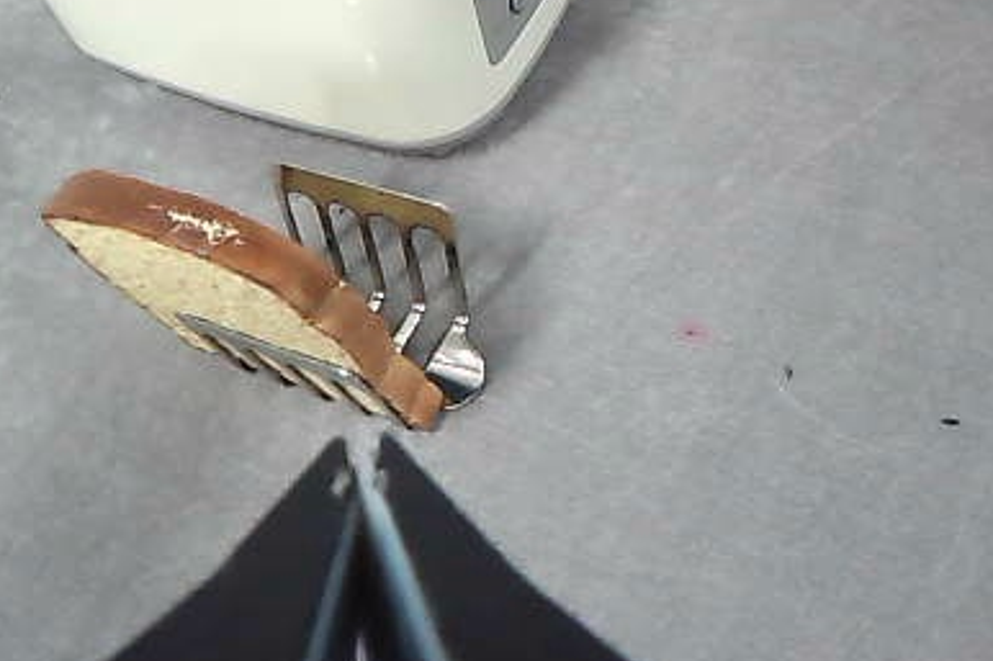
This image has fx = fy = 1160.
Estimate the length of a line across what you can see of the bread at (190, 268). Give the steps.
Physical size ≈ 13.2 cm
Endpoints: (48, 207), (412, 364)
Apparent size = √((412 − 48)² + (364 − 207)²) = 396 px
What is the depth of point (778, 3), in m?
0.504
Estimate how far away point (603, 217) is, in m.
0.468
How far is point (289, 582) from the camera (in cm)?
9.4
